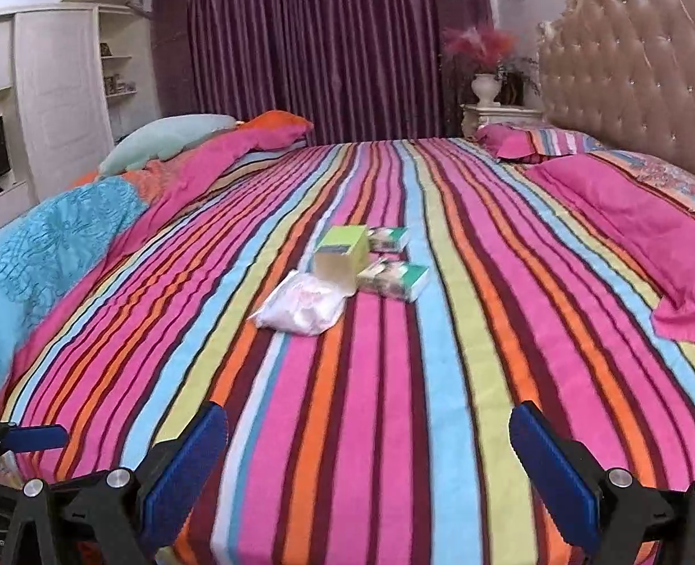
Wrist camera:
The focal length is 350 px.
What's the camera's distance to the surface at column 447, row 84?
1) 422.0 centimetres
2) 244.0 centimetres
2
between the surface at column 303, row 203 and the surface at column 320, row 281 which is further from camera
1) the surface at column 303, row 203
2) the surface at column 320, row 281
1
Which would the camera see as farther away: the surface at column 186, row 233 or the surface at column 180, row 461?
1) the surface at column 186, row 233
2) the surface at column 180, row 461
1
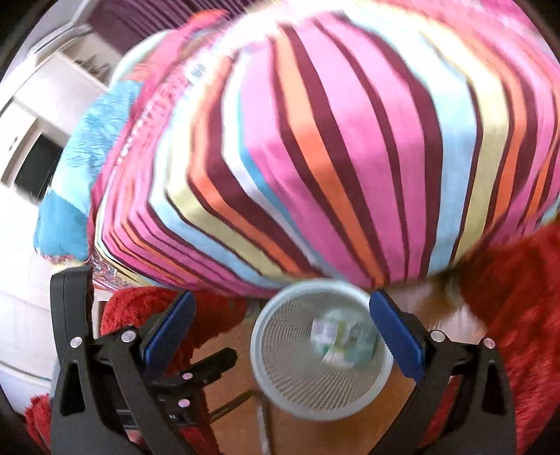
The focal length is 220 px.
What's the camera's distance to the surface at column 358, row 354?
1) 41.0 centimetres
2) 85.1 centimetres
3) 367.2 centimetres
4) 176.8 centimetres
1
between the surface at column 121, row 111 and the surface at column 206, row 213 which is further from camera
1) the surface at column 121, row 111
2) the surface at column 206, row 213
1
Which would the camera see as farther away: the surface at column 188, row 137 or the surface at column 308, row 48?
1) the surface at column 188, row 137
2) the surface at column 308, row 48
1
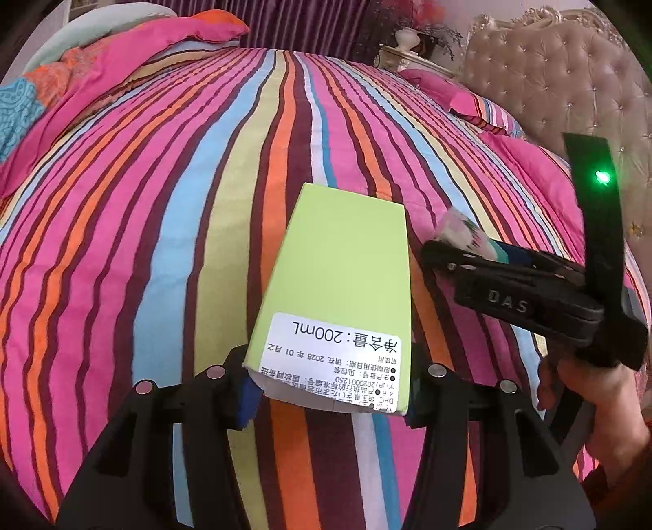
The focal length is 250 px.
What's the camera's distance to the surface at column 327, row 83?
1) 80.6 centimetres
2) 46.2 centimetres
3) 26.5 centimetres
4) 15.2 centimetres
2
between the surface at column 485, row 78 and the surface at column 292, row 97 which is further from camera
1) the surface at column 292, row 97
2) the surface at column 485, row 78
2
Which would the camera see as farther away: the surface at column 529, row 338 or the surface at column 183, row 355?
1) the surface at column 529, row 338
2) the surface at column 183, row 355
1
